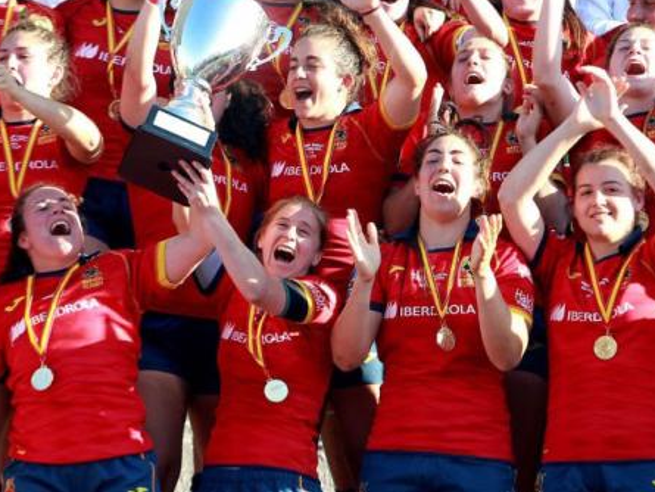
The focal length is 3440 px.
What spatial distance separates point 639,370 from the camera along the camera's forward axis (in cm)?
1093

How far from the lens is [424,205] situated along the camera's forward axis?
1165cm

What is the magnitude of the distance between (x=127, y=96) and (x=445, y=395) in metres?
1.98

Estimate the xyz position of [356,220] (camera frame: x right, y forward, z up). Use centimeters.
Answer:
(9, 1103, 8)

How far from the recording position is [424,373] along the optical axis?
1120 centimetres

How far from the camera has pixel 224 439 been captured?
11.3 metres

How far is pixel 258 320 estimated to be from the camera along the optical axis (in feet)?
38.0

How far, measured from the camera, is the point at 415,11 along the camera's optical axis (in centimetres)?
1370

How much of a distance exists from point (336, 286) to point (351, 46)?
48.1 inches

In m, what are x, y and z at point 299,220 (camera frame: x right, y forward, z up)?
(-0.09, 11.68, 0.09)

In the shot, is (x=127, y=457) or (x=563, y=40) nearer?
(x=127, y=457)

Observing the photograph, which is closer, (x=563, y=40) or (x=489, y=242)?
(x=489, y=242)

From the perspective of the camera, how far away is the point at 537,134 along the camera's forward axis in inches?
491

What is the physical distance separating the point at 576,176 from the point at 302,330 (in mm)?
1060

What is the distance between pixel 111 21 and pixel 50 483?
298 centimetres

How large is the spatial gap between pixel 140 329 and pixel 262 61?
102 centimetres

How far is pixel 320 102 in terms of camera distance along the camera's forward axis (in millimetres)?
12432

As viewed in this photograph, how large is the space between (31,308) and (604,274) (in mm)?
1945

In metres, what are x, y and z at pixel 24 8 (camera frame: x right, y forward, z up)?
(-1.19, 13.45, 0.93)

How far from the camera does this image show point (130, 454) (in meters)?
11.1
